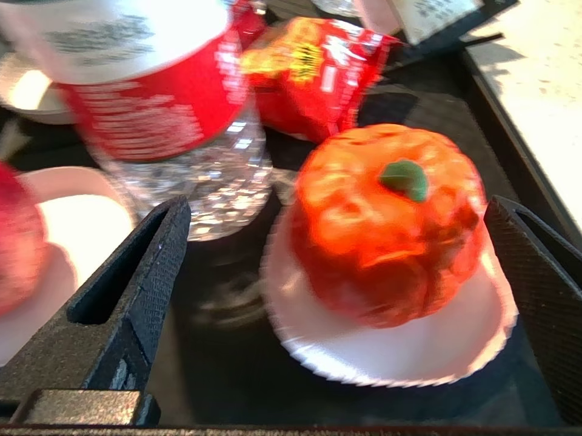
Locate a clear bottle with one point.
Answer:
(161, 91)

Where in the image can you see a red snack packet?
(312, 72)

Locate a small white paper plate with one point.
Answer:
[403,351]

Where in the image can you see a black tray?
[500, 121]

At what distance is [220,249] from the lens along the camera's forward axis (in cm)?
19.9

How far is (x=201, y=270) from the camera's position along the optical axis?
195 mm

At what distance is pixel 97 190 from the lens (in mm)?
231

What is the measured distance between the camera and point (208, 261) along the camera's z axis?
19.6cm

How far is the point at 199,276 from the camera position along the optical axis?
0.631ft
